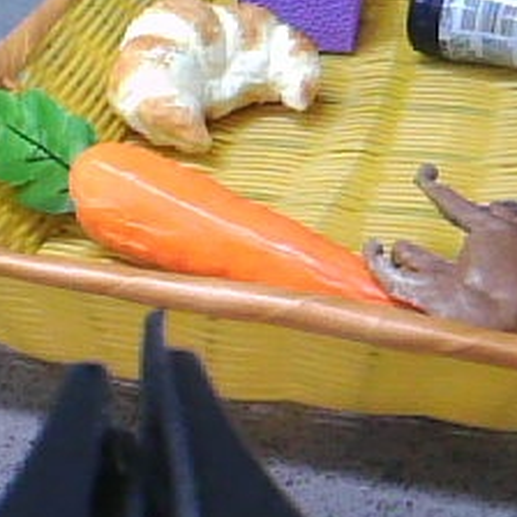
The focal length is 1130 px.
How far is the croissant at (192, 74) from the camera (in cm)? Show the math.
Real size ≈ 9.5 cm
Opposite edges: (113, 65), (317, 88)
Size in the image = √((317 − 113)² + (88 − 65)²) = 205 px
Depth = focal length × real size / size in the image = 1130 × 9.5 / 205 = 52.4 cm
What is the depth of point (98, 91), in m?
0.53
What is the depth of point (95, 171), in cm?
42.5
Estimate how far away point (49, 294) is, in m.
0.34
